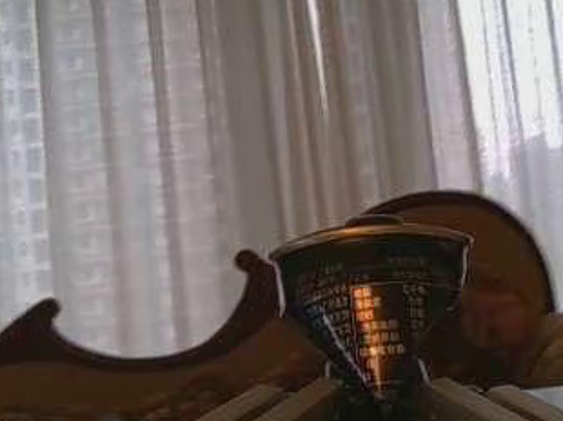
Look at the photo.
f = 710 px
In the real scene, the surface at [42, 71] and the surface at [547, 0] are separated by 1.88 m, point to point.
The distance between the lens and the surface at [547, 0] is 2.58 m.
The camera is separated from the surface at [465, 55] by 2.59 m.
